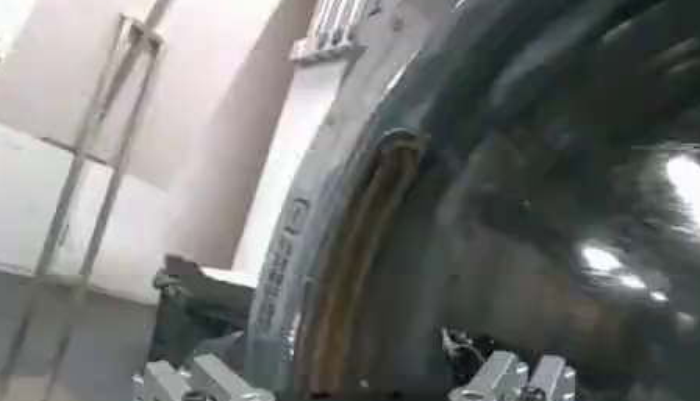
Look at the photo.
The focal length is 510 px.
- viewer distance to the spot at pixel x=89, y=144: 1.32 metres
- camera-nearest of the spot at pixel x=38, y=44 and the spot at pixel x=242, y=27: the spot at pixel x=38, y=44
- measured depth of the spot at pixel x=92, y=49: 1.27 metres
